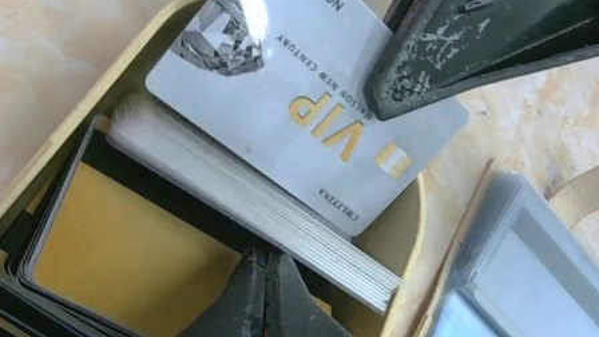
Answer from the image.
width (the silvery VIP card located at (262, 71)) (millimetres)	52
